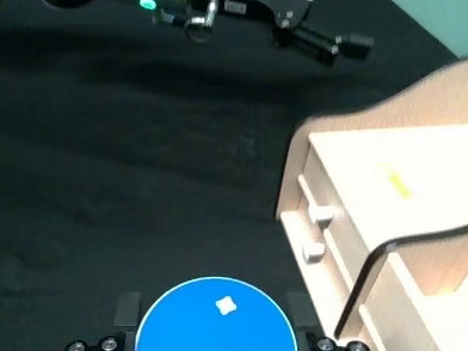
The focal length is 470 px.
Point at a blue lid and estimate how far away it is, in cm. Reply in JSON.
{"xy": [214, 340], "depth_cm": 14.5}
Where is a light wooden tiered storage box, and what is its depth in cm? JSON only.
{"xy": [466, 318], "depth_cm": 25.7}
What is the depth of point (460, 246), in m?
0.238
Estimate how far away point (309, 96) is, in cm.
51.4
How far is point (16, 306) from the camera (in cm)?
30.5
